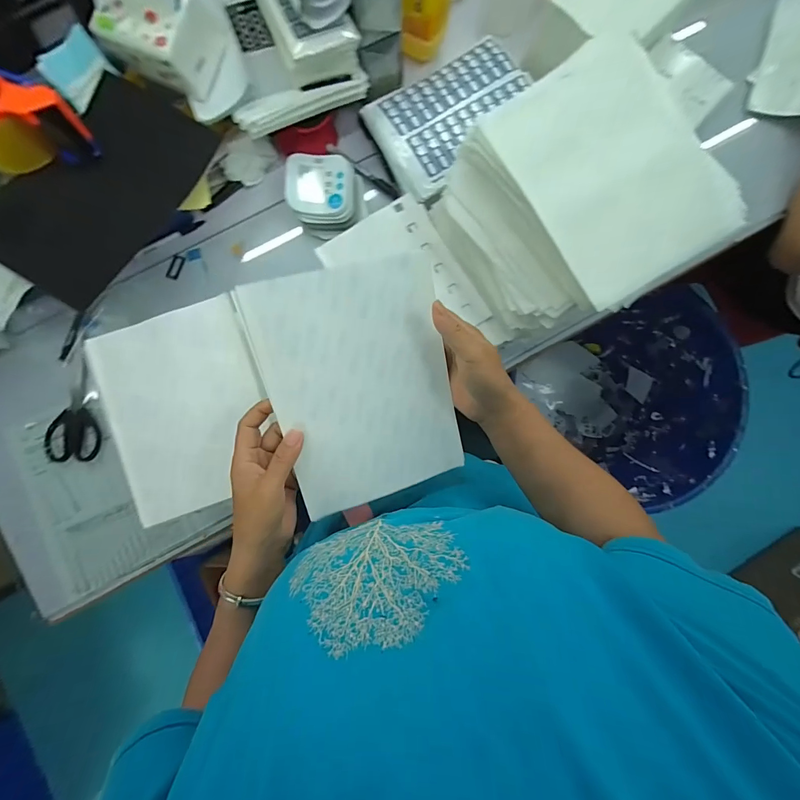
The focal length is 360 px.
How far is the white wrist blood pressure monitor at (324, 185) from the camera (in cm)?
59.4
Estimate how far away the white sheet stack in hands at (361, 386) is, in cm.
34.6
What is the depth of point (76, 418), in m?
0.545
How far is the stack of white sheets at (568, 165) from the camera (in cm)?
48.3
